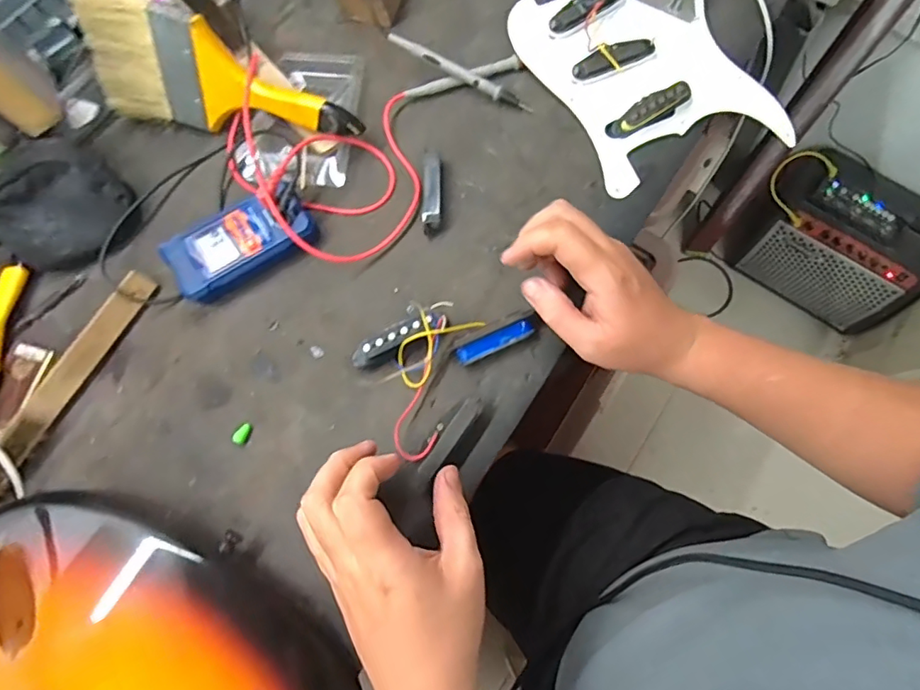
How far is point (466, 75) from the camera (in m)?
0.470
